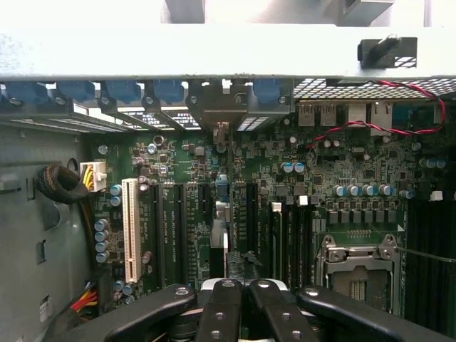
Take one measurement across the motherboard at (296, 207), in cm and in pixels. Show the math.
Actual span ~ 27.4 cm
Endpoints: (95, 202), (408, 211)
Span in pixels = sqrt((408 - 95)**2 + (211 - 202)**2) = 313 px
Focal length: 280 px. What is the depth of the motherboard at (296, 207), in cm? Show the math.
Distance from the camera = focal length * actual span / span in pixels = 280 * 27.4 / 313 = 24.5 cm
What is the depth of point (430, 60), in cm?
9.1
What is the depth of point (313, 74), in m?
0.09
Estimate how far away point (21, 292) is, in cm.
16.3
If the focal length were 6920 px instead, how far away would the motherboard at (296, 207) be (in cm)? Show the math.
Distance from the camera = focal length * actual span / span in pixels = 6920 * 27.4 / 313 = 605.8 cm
